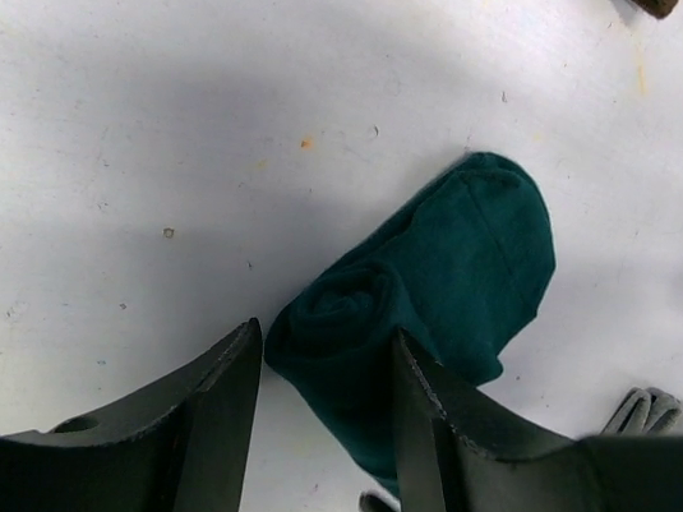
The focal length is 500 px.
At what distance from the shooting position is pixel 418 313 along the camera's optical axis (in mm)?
160

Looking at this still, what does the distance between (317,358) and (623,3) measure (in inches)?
6.28

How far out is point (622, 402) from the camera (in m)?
0.299

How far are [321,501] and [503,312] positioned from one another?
10.6 cm

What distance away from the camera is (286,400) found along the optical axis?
169 mm

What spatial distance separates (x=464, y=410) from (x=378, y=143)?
0.089 metres

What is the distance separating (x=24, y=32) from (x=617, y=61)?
0.610ft

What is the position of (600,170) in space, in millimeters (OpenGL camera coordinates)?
(105, 35, -203)

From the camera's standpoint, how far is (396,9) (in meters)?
0.136

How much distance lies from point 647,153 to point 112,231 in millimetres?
213

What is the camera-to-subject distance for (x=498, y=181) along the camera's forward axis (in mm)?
167

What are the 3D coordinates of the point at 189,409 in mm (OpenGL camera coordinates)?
(-26, -26, -83)

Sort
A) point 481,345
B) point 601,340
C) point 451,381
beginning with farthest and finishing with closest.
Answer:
point 601,340 → point 481,345 → point 451,381

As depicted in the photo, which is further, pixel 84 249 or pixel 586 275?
pixel 586 275

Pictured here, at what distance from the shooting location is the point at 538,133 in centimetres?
17.8

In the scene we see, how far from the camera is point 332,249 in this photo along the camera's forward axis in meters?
0.155

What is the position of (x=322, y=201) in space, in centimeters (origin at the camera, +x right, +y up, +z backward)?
(-0.6, 1.6, -14.7)

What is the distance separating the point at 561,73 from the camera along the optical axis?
17.3cm

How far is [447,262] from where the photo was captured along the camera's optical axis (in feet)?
0.532

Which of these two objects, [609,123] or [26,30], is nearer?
[26,30]

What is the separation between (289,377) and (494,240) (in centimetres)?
8.4

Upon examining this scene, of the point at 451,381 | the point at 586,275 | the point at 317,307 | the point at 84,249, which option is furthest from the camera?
the point at 586,275

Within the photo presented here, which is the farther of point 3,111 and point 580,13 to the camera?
point 580,13
